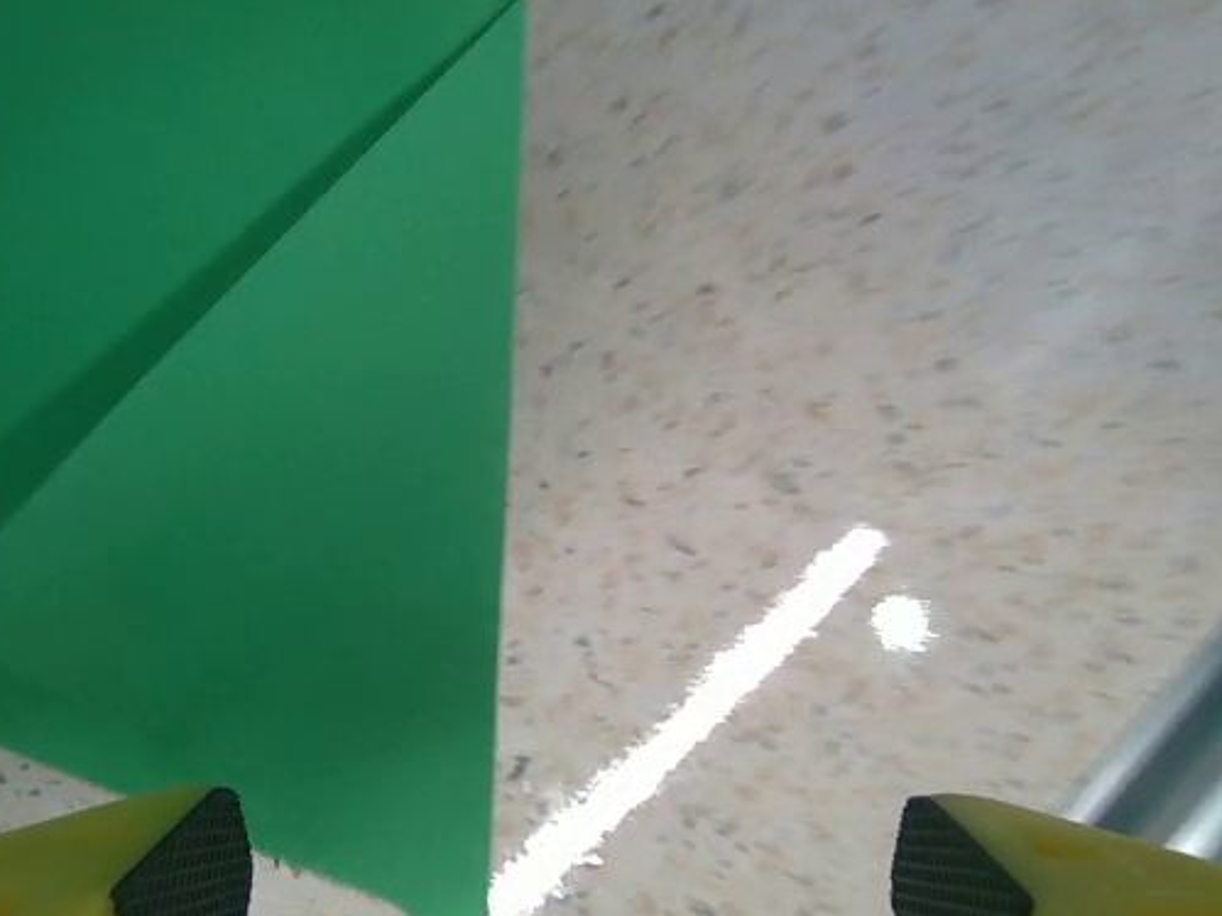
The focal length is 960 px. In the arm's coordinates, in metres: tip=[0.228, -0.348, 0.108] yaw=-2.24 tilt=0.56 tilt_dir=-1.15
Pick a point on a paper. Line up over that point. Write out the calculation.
Paper: pixel (23, 231)
Going straight down, the gripper lands at: (436, 674)
Gap right in the picture ≈ -0.059 m
Gap up in the picture ≈ 0.065 m
Picture right, in the arm's axes = (cos(yaw), sin(yaw)) = (cos(-2.24), sin(-2.24)) = (-0.620, -0.784)
Picture up, in the arm's axes = (-sin(yaw), cos(yaw)) = (0.784, -0.620)
Move = gap right × picture right + gap up × picture up = -0.059 × (-0.620, -0.784) + 0.065 × (0.784, -0.620) = (0.088, 0.006) m
New position = tip + move = (0.228, -0.348) + (0.088, 0.006) = (0.316, -0.342) m
Distance to move = √(0.088² + 0.006²) = 0.088 m
Already lined up (within 0.02 m)? 0.088 ≥ 0.02, so no
